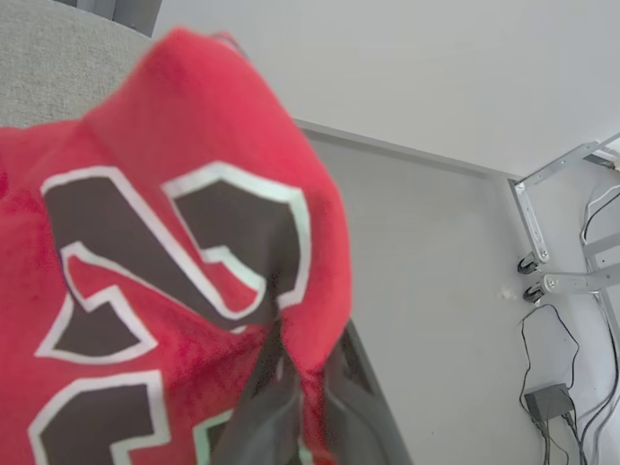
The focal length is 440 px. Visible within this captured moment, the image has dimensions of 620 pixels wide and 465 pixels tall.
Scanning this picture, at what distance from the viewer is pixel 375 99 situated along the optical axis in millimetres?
760

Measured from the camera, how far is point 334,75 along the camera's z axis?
68.9cm

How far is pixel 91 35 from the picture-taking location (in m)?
0.303

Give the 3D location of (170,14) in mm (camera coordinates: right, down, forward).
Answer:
(-163, -254, 521)

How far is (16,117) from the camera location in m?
0.244

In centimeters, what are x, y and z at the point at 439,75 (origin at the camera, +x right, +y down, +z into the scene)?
(21.3, -25.9, 74.8)

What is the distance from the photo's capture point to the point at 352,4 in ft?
1.894

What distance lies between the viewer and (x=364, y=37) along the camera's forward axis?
632mm

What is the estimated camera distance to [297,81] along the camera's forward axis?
0.680 meters

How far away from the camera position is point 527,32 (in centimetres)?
69.5

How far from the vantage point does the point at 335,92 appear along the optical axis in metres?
0.725
